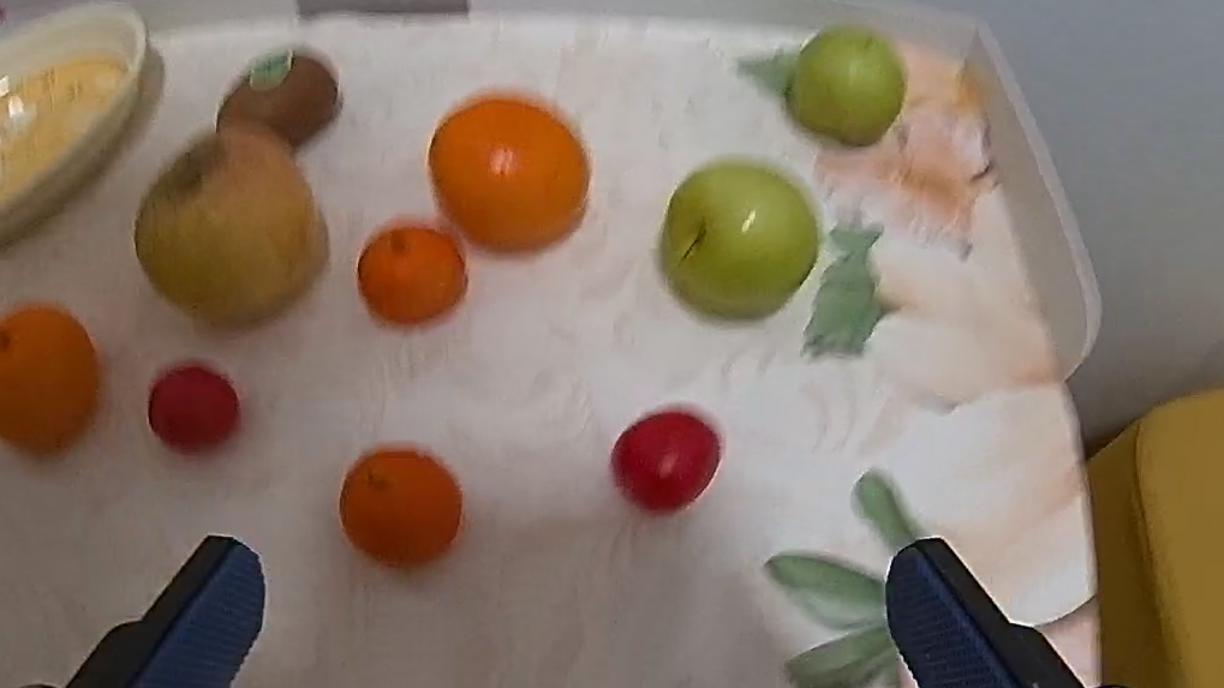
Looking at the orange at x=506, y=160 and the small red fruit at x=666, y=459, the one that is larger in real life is the orange.
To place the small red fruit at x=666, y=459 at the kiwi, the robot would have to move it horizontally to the left in the image.
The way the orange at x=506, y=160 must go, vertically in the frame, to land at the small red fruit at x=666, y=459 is down.
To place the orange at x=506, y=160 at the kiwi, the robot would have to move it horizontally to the left in the image.
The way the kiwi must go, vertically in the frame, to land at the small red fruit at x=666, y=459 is down.
